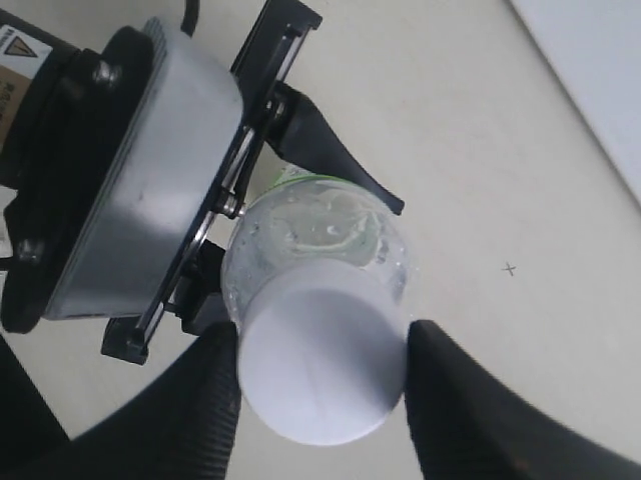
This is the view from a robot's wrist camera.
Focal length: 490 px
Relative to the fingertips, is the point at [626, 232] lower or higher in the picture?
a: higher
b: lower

a

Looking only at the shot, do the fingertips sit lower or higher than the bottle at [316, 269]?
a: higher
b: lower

b

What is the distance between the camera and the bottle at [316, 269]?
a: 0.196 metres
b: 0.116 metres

b

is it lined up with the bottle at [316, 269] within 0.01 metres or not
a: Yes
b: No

b

